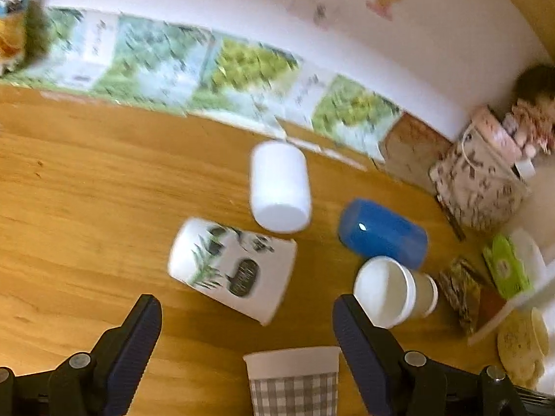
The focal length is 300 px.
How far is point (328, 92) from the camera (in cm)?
46.6
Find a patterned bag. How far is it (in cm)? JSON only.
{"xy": [479, 183], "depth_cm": 43.6}
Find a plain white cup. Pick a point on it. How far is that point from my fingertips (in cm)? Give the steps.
Where the fingertips would meet: at (243, 300), depth ≈ 13.1 cm
Plain white cup: at (279, 194), depth ≈ 28.4 cm
Ahead = object depth - fingertip depth = 28.4 - 13.1 = 15.3 cm
Right of the fingertips ≈ 3.4 cm
Down from the fingertips ≈ -6.1 cm
Straight-line distance = sqrt(ahead^2 + right^2 + down^2) = sqrt(15.3^2 + 3.4^2 + (-6.1)^2) = 16.8 cm
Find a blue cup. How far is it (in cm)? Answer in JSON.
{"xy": [383, 233], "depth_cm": 30.5}
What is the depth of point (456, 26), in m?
0.33
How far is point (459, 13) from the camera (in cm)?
31.1
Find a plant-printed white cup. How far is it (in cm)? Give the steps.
Pixel: (231, 269)
Opposite edges: (170, 248), (287, 286)
Size in pixels = sqrt((287 - 170)^2 + (286 - 248)^2) = 123 px
Physical size ≈ 8.7 cm
Depth = focal length * physical size / size in pixels = 300 * 8.7 / 123 = 21.2 cm
